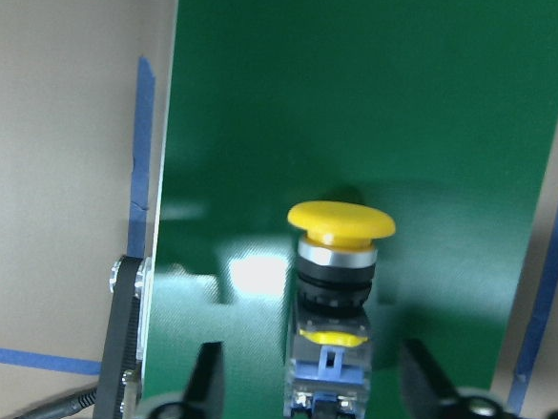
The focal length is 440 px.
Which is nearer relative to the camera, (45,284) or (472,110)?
(472,110)

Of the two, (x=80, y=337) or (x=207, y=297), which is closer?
(x=207, y=297)

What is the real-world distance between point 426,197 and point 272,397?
108mm

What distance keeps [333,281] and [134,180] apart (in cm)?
14.4

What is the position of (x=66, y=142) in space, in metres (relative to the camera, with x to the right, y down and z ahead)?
(-0.119, -0.037, 0.247)

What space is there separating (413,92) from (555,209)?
137 mm

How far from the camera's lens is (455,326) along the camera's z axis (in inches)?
7.27

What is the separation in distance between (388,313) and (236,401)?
77mm

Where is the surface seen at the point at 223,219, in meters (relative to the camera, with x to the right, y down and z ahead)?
(-0.022, 0.004, 0.179)

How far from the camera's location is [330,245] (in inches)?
6.22

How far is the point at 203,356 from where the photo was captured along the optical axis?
0.142m

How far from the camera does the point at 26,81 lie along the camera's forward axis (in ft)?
0.789

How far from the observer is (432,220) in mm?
177

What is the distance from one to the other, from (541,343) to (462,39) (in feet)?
0.639

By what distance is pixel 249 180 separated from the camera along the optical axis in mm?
176

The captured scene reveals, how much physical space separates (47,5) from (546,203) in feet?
0.958

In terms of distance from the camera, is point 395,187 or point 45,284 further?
point 45,284

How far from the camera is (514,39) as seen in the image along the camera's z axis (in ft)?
0.536

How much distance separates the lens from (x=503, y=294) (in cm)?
18.2

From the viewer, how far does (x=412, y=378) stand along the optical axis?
0.138 metres

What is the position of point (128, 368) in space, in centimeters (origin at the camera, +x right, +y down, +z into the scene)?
(-7.3, 7.7, 21.4)
